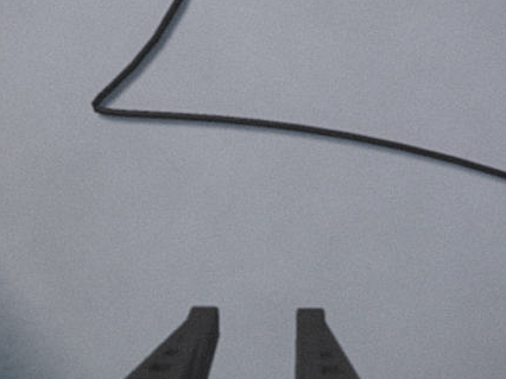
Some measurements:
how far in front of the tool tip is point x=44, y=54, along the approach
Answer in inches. 6.2 inches
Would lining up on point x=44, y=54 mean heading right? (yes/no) no
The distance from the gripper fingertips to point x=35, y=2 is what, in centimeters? 21.3 centimeters
